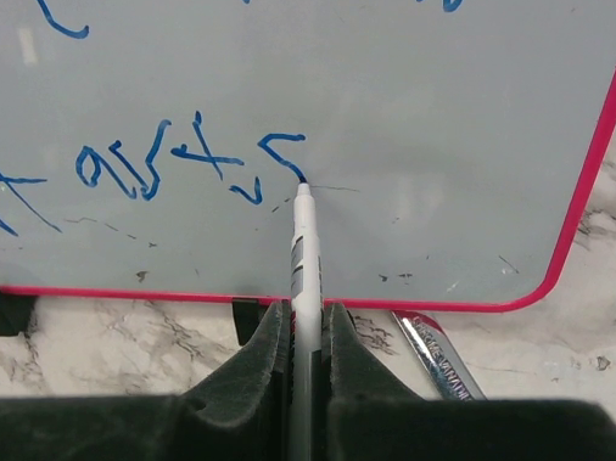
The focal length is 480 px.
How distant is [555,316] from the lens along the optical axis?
0.236 m

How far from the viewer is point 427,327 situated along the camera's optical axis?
0.789ft

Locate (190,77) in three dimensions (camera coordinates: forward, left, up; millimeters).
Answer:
(165, 39, 52)

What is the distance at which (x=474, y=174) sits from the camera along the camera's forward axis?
172mm

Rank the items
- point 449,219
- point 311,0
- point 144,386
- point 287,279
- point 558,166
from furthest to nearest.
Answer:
point 144,386
point 287,279
point 449,219
point 558,166
point 311,0

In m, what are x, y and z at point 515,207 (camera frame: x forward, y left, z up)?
(0.178, -0.079, 0.009)

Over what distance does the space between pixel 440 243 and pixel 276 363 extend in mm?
119

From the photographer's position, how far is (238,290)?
23.9cm

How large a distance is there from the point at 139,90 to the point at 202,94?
2.3 cm

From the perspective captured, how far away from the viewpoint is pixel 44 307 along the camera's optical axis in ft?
0.939

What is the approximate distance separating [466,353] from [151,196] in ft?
0.552

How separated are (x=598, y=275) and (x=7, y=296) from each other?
0.320 m

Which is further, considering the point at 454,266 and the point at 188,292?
the point at 188,292

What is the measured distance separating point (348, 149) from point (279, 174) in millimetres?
30

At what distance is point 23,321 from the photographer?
0.276m

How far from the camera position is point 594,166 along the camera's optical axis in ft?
0.531

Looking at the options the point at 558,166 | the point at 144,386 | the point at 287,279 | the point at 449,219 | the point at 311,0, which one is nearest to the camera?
the point at 311,0

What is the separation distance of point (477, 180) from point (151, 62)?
0.121 meters

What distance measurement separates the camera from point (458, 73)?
14.8 centimetres

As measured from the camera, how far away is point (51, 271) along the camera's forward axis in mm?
254

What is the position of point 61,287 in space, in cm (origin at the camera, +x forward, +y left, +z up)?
(26.2, 13.3, -3.1)

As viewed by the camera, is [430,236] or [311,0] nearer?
[311,0]

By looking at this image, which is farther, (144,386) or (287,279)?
(144,386)
